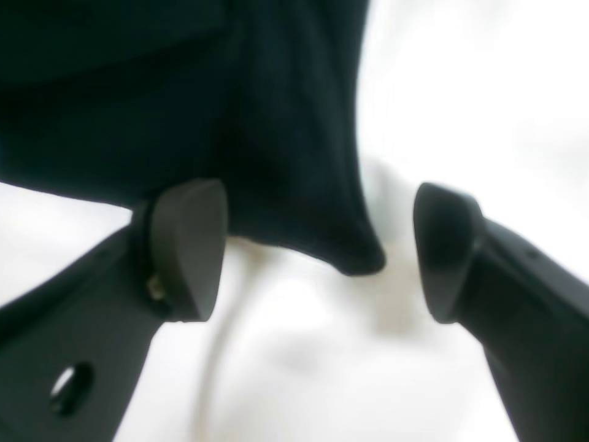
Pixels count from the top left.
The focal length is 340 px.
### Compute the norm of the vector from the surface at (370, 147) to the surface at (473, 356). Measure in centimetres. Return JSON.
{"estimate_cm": 11.6}

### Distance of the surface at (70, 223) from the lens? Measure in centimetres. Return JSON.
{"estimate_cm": 18.7}

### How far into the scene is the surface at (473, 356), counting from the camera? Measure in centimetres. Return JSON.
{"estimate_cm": 16.3}

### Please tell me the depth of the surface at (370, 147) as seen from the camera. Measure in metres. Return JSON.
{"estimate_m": 0.158}

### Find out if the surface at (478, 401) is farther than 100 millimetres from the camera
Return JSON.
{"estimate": true}

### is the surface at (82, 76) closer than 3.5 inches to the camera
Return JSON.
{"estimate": false}

